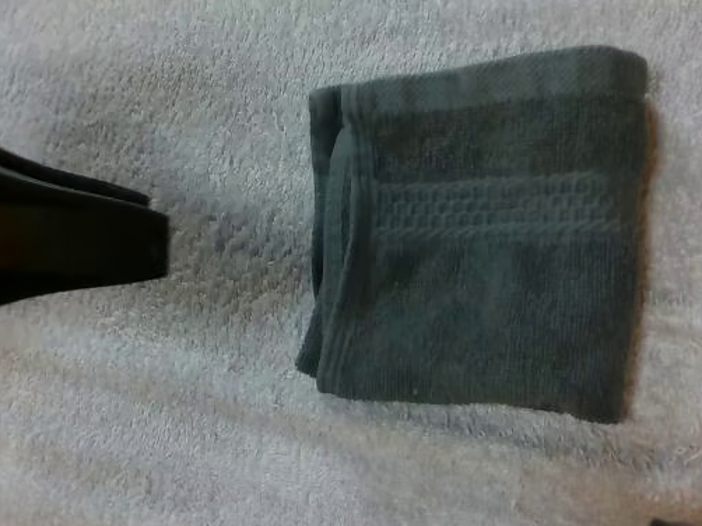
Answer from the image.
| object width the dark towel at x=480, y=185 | 0.141 meters |
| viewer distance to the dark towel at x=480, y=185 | 0.360 meters |
